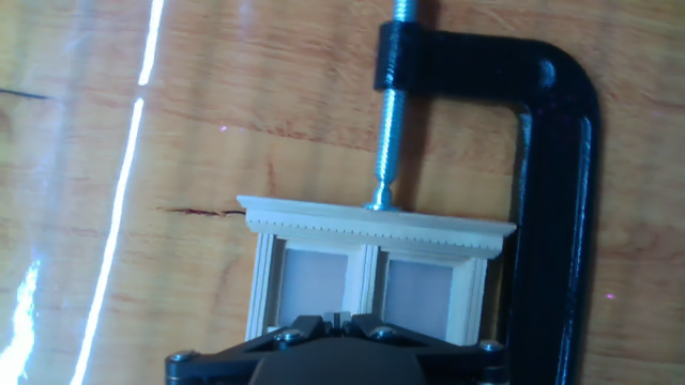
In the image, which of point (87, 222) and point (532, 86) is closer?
point (532, 86)

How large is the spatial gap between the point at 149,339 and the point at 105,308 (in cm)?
3.4

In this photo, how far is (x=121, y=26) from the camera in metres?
0.31

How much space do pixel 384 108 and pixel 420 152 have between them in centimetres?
3.8

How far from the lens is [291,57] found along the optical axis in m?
0.30

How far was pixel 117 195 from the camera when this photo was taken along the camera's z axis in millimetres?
308

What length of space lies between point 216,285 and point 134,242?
0.06 metres

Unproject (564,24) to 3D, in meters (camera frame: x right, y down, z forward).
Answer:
(0.134, -0.101, 0.298)

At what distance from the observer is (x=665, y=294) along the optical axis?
0.962 ft

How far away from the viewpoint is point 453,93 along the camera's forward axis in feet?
0.93

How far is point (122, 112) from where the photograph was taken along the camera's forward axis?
30.8 centimetres

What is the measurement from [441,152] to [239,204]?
0.13m

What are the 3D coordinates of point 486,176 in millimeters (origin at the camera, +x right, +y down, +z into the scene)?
(87, -7, 299)

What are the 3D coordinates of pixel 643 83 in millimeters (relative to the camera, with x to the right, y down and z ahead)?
(181, -63, 295)

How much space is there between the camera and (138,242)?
30.8 cm

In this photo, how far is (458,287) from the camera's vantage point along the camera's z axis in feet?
0.96

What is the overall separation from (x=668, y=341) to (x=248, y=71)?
0.31 m

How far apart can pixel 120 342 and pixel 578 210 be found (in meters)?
0.29

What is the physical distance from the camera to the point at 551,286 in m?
0.28

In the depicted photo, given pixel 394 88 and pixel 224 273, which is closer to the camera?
pixel 394 88
